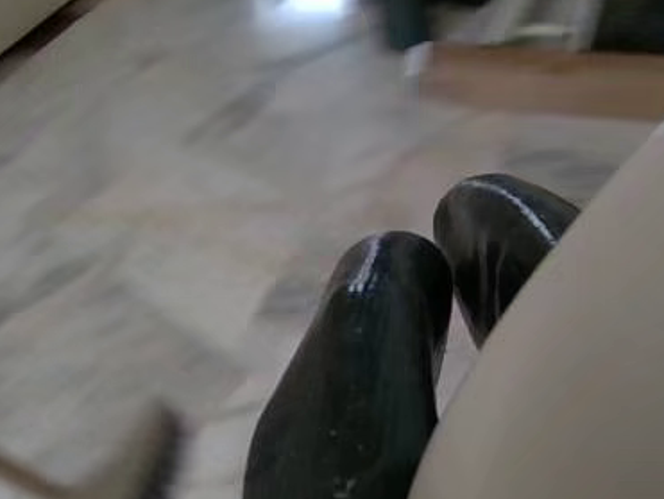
Question: Please report the distance between the lens and pixel 229,376.
Answer: 964 mm or so.

Question: Give me the depth of pixel 79,419.
Answer: Roughly 969 mm.

Question: Give me the range from the camera to pixel 659,265.
Answer: It's about 70 mm away.

Question: Give me the range from the camera to pixel 636,346.
Answer: Estimated at 70 mm.

